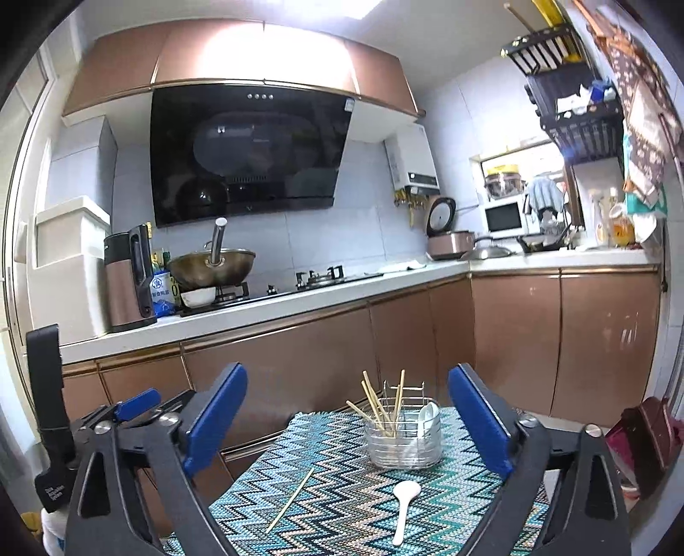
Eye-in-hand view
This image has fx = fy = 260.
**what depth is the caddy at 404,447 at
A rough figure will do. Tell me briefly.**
About 42 cm.

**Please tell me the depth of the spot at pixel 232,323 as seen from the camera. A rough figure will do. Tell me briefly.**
Approximately 62 cm.

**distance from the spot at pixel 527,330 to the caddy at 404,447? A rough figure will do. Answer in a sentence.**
My estimate is 85 cm.

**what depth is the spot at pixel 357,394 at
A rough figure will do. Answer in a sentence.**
Its depth is about 83 cm.

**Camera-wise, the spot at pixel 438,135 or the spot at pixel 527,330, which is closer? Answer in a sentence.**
It looks like the spot at pixel 527,330 is nearer.

